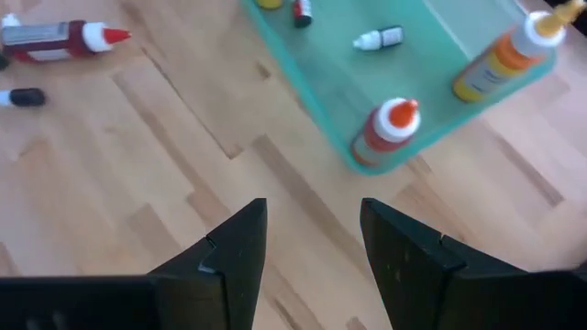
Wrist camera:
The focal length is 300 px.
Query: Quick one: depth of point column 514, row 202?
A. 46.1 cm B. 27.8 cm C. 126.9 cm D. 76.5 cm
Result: B
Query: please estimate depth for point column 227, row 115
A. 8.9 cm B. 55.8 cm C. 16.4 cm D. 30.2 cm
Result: D
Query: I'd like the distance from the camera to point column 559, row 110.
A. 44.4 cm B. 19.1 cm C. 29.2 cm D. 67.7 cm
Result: C
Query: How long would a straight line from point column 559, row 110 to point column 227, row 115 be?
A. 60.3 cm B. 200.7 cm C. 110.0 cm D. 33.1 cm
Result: D
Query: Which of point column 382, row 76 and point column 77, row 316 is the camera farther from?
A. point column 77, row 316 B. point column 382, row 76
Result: B
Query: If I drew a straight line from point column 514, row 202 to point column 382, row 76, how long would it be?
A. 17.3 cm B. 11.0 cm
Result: A
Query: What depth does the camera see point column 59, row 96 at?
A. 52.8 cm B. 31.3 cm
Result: B
